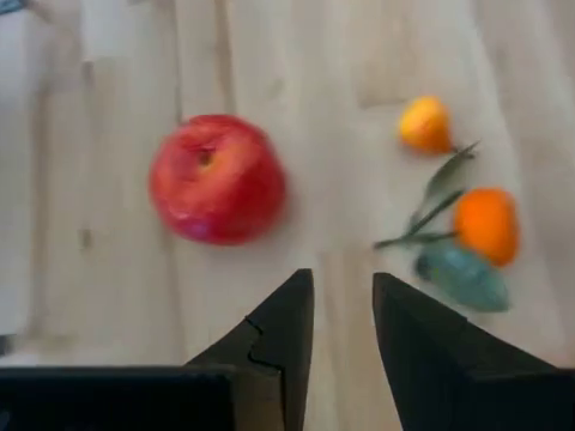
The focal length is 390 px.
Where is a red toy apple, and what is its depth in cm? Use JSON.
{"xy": [216, 180], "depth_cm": 20.2}
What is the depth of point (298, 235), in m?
0.260
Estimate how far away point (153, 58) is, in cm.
31.2
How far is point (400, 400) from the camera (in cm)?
8.4
